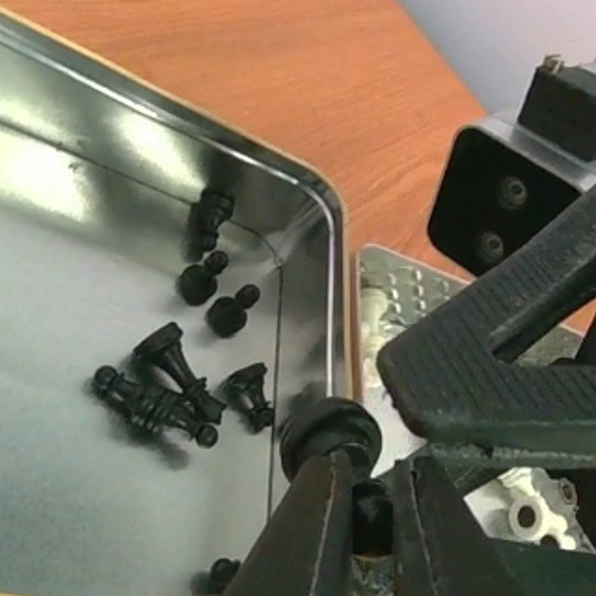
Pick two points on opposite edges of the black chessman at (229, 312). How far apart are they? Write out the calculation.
Physical size ~ 2.4 cm
Edge pixels: (212, 330), (254, 287)
Apparent size = sqrt((254 - 212)**2 + (330 - 287)**2) = 60 px
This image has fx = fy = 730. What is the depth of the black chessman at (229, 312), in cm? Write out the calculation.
Distance = focal length * physical size / apparent size = 730 * 2.4 / 60 = 29.2 cm
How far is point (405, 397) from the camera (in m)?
0.095
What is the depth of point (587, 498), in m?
0.151
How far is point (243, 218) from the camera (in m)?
0.330
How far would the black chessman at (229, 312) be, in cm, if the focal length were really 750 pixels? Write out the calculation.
Distance = focal length * physical size / apparent size = 750 * 2.4 / 60 = 30.0 cm
